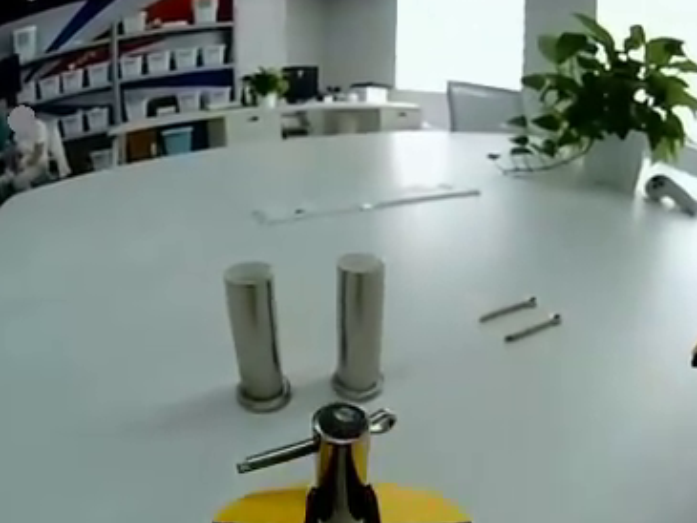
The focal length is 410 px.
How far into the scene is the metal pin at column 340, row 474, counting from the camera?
8.9 cm
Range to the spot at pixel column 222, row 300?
26.1 cm
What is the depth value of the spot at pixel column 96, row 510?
11.1 cm
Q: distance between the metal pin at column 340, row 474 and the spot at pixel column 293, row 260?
24.0 cm
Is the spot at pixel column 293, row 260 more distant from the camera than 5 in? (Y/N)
Y
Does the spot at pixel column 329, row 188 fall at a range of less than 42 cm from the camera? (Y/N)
N
